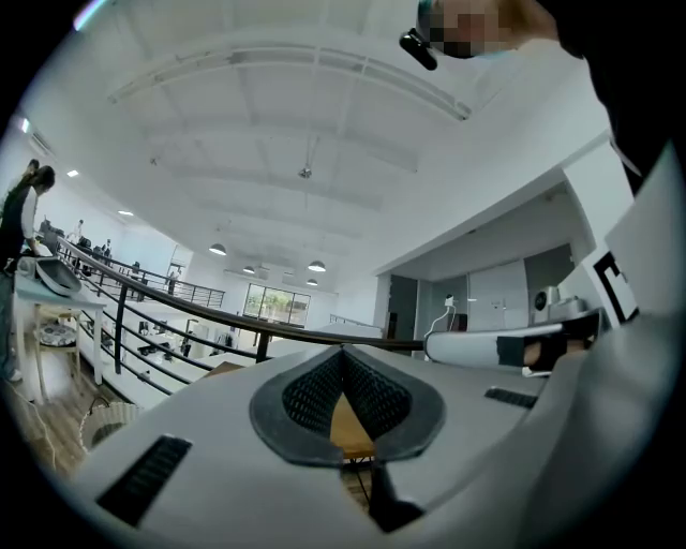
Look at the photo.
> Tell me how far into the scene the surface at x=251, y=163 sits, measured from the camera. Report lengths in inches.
105.8in
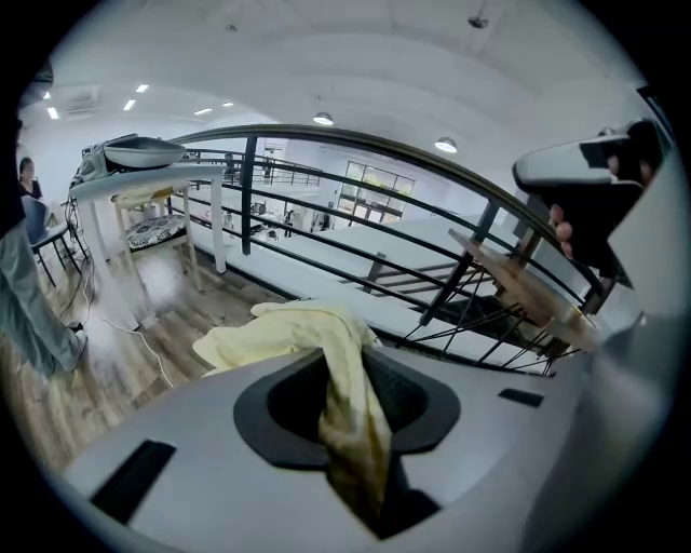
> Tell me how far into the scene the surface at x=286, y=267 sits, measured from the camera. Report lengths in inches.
45.7in
